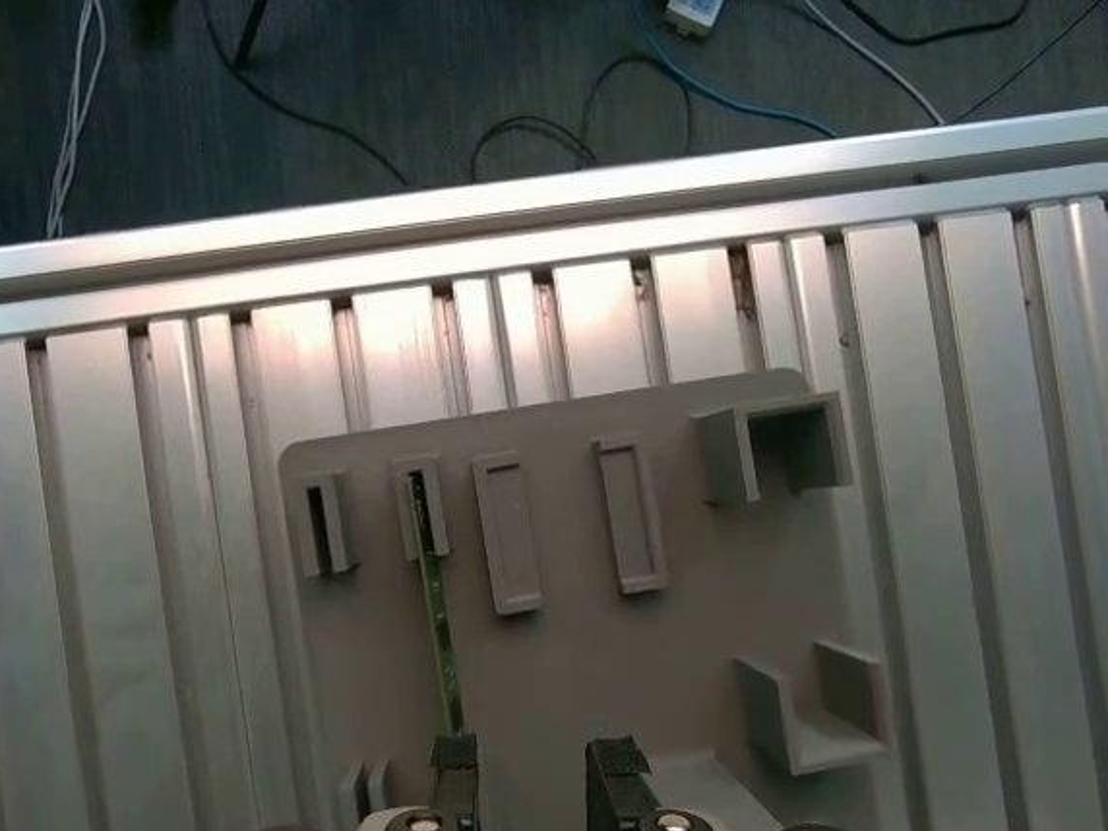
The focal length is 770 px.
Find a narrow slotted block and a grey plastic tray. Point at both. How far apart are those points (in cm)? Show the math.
Narrow slotted block: at (425, 508), depth ≈ 27.2 cm
Grey plastic tray: at (585, 678), depth ≈ 29.2 cm
Offset across the image ≈ 8.9 cm
Depth offset = 29.2 - 27.2 = 2.0 cm
Total distance = √(offset across the image² + depth offset²) = √(8.9² + 2.0²) = 9.1 cm
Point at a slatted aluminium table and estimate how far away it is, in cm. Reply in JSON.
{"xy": [103, 584], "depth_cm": 29.4}
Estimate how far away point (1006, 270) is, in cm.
31.1
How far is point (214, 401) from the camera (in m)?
0.30
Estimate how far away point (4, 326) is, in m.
0.29
